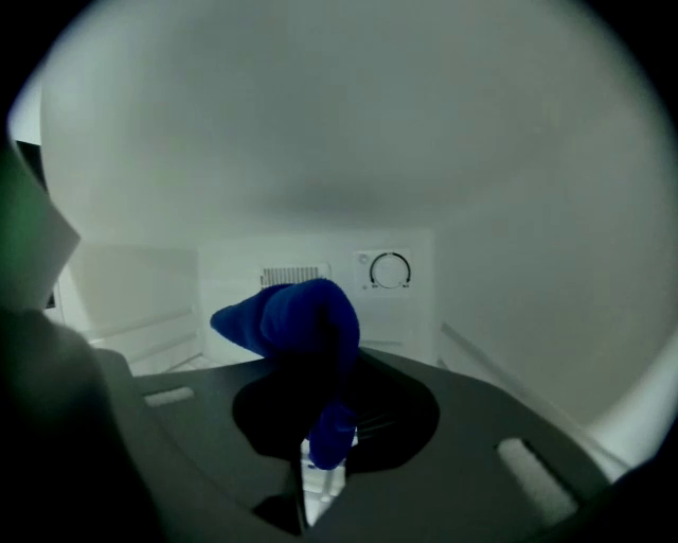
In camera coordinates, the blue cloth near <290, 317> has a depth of 7.5 centimetres.
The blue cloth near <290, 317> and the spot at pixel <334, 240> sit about 11.9 centimetres from each other.
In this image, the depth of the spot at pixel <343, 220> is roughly 14.6 centimetres.
